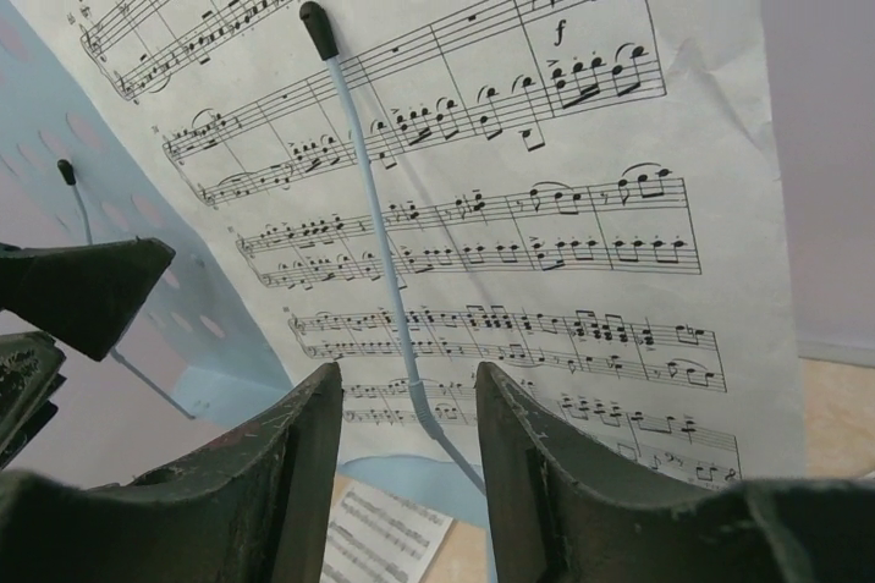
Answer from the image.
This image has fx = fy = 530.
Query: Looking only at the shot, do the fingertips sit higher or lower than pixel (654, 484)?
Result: Higher.
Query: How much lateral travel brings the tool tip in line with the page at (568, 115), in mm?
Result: Right 35 mm.
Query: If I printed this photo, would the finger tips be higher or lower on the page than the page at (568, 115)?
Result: Lower.
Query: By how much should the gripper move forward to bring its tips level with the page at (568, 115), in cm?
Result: 2.2 cm.
